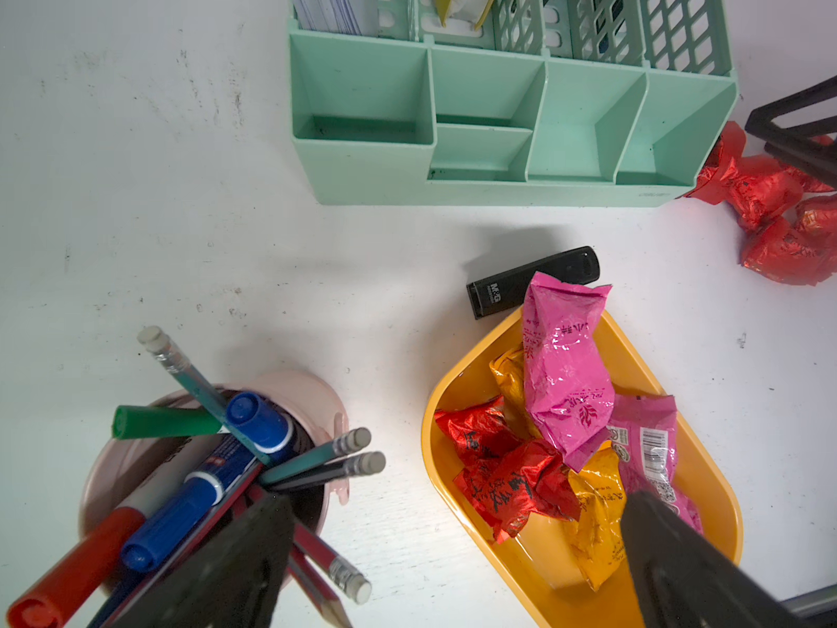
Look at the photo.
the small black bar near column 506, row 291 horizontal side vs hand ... Right.
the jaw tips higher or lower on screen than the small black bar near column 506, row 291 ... Lower.
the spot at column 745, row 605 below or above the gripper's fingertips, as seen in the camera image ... Below.
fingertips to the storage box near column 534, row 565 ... 25 centimeters.
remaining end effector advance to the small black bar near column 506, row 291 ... 19 centimeters.
